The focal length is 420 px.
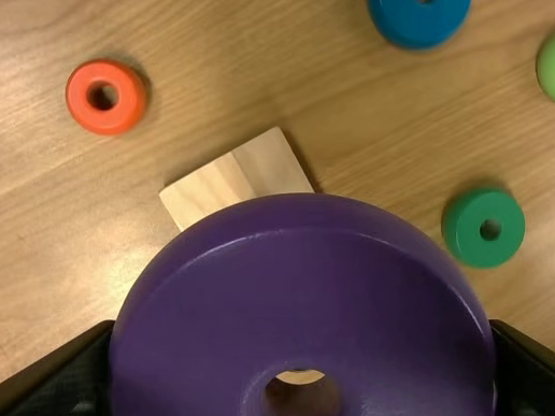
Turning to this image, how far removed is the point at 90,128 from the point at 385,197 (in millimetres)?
193

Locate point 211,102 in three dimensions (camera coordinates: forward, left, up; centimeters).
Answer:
(26.8, 4.2, 6.7)

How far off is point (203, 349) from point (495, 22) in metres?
0.308

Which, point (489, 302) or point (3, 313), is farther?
point (489, 302)

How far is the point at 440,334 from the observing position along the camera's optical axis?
0.072 m

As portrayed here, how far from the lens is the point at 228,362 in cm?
7.4

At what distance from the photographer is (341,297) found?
0.232 feet

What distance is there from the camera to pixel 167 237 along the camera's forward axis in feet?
0.908

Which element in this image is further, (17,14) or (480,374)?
(17,14)

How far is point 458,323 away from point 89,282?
0.839ft

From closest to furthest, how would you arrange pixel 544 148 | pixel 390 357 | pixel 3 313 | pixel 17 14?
pixel 390 357, pixel 17 14, pixel 3 313, pixel 544 148

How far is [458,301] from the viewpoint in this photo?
7.0cm

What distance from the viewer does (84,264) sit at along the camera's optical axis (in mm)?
273

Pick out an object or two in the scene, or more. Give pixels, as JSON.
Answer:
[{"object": "purple ring", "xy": [307, 272]}]

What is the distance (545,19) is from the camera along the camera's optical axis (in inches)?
11.35

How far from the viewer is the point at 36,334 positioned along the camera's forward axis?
0.905 feet

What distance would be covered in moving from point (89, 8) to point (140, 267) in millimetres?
161

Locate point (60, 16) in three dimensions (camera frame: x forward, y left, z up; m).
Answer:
(0.249, 0.127, 0.112)
